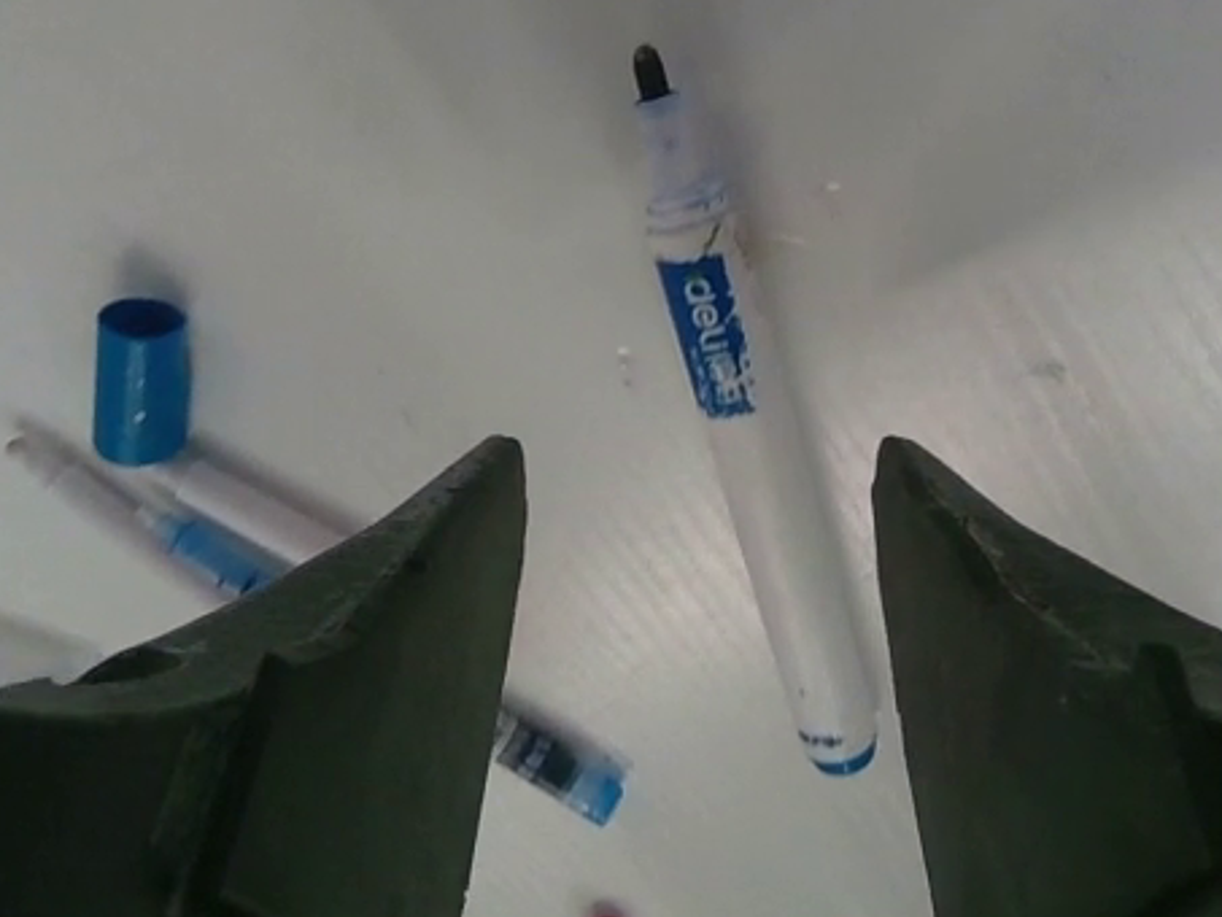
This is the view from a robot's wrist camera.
Input: Length of the blue pen cap at x=141, y=424 (longest side) in centimeters?
Output: 3.3 cm
